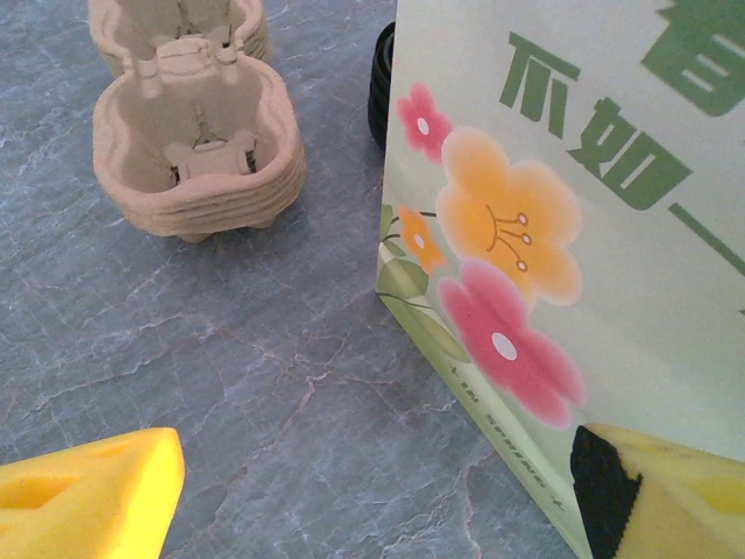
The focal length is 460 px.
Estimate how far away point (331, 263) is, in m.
0.287
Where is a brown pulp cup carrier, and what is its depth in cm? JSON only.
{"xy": [200, 157], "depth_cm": 28.5}
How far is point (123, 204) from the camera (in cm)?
22.4
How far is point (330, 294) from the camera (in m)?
0.278
